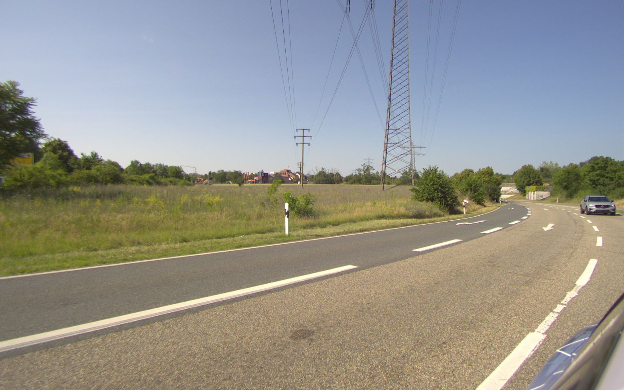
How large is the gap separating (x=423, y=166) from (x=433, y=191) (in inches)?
117

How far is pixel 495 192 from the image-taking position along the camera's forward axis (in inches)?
2760

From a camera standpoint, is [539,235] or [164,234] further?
[539,235]

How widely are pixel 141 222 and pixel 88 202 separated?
12755 millimetres

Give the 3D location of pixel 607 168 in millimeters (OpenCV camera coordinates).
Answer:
(57216, -4125, 61658)

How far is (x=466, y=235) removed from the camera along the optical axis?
1167 centimetres

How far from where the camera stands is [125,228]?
1128 cm

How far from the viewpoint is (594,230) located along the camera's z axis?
1385 centimetres

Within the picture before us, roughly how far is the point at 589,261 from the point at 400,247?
13.5 ft

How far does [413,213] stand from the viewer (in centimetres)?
2109

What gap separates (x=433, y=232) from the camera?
41.2 feet

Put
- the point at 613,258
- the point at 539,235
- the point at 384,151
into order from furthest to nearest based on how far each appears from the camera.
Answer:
the point at 384,151 > the point at 539,235 > the point at 613,258

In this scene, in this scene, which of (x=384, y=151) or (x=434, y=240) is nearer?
(x=434, y=240)

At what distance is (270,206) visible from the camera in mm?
19520

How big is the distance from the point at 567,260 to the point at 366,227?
699 cm

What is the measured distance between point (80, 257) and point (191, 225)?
218 inches

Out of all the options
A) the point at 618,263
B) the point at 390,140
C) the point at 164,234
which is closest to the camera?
the point at 618,263

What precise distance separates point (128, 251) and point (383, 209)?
1497 cm

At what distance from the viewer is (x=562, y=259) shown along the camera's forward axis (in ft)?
24.2

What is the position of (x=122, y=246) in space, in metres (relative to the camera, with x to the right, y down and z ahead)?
(-5.04, 1.46, 8.78)

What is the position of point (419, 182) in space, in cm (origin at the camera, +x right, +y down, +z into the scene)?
(1067, -83, 3076)

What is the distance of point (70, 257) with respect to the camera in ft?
23.8

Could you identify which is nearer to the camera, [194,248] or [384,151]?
[194,248]
